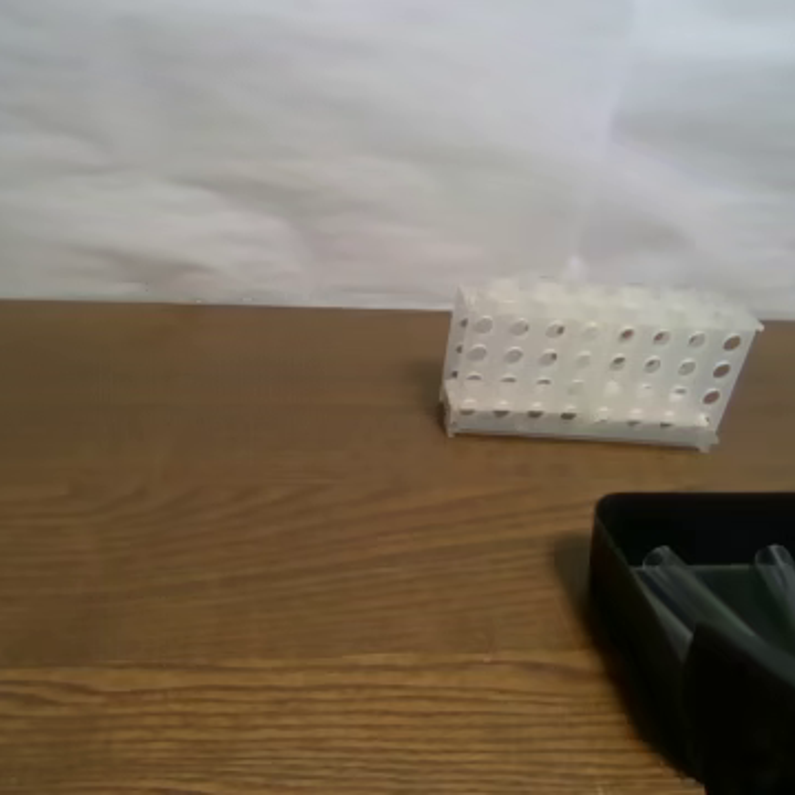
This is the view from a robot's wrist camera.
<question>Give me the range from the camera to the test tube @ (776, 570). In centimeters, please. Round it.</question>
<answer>37cm</answer>
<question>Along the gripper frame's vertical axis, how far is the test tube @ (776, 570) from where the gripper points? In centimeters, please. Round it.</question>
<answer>down by 17cm</answer>
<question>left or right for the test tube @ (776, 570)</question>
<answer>right</answer>
